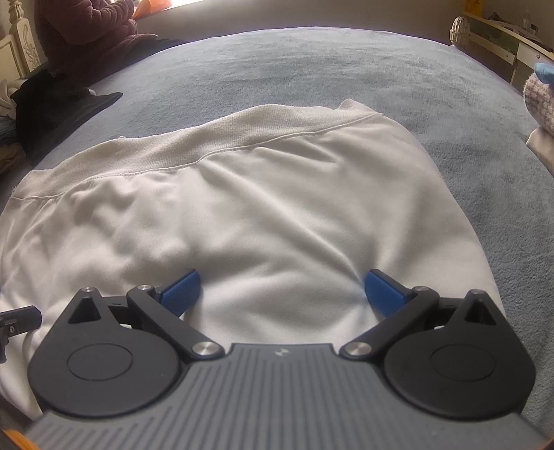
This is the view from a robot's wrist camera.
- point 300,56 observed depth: 43.1 cm
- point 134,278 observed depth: 14.1 cm
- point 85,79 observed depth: 56.5 cm
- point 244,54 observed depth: 46.3 cm
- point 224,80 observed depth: 36.7 cm
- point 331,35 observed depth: 56.1 cm
